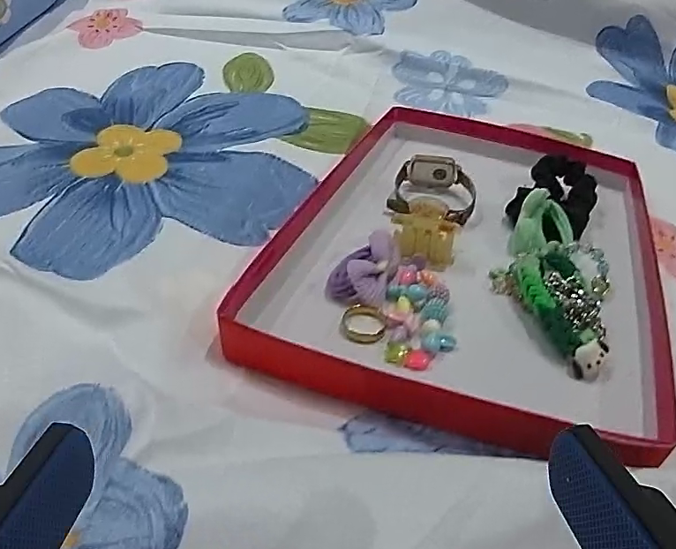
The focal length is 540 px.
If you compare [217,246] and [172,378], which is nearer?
[172,378]

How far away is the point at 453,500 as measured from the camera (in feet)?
0.519

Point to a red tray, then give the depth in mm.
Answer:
[439, 394], 211 mm

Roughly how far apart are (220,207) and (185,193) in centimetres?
3.1

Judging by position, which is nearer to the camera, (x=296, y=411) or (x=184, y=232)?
(x=296, y=411)

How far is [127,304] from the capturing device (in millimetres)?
257

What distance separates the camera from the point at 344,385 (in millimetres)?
228

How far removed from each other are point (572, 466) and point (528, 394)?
154 millimetres

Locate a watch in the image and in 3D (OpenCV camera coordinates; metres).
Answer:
(430, 181), at (0.067, -0.067, 0.386)

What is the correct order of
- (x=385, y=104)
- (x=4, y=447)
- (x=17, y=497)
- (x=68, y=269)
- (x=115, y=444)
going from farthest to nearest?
1. (x=385, y=104)
2. (x=68, y=269)
3. (x=4, y=447)
4. (x=115, y=444)
5. (x=17, y=497)

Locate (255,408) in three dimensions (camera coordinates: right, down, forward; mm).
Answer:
(-35, 58, 228)

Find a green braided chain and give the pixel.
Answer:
(534, 284)

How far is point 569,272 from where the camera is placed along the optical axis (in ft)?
0.956

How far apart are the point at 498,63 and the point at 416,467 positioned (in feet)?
1.565

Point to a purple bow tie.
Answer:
(361, 272)

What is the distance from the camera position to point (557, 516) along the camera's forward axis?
15.7cm

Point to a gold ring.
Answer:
(363, 325)

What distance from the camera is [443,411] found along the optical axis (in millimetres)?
216

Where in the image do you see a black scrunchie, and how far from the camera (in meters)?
(564,186), 0.380 meters

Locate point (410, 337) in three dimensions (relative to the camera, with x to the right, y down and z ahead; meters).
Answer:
(0.036, 0.031, 0.269)

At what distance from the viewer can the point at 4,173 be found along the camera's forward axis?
334mm

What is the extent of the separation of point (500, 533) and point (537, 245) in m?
0.208

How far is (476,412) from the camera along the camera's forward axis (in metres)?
0.209
